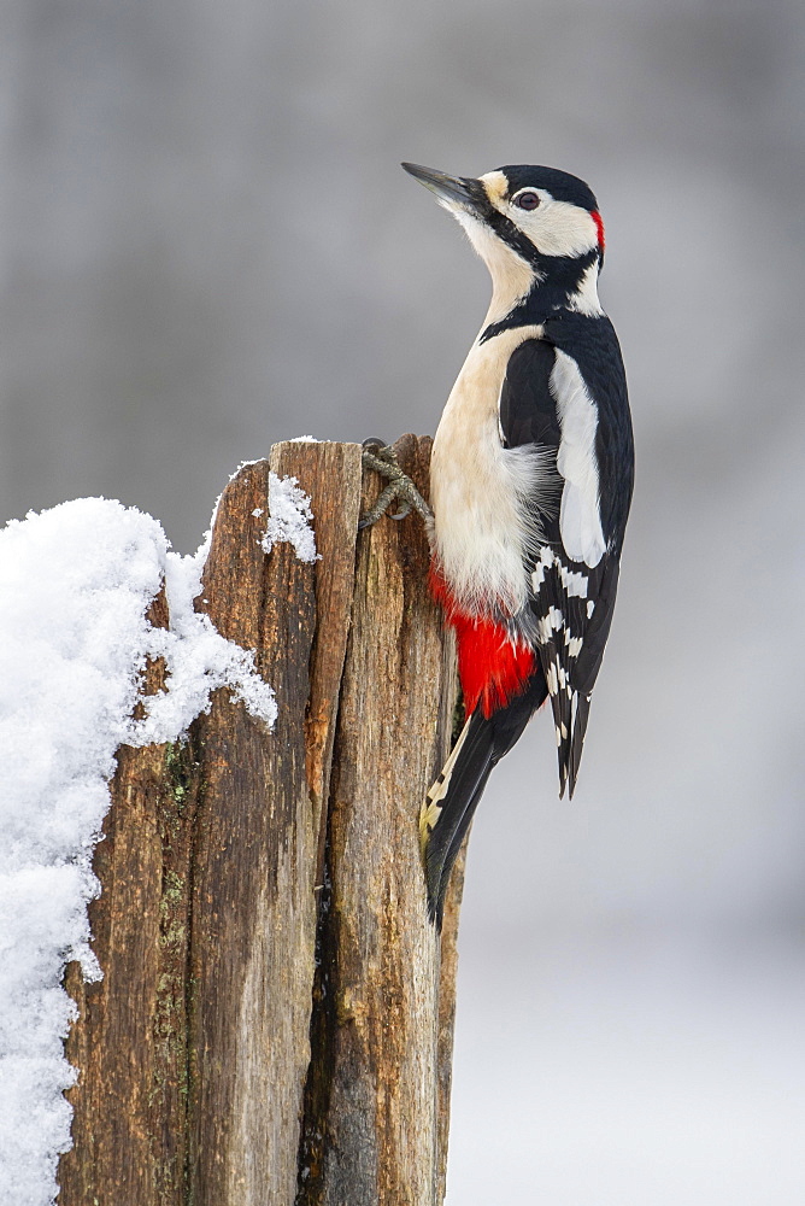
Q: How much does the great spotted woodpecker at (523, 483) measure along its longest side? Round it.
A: 21 centimetres
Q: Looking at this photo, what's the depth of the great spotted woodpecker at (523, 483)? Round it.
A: 44 centimetres
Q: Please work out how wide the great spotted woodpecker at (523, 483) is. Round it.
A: 5 centimetres
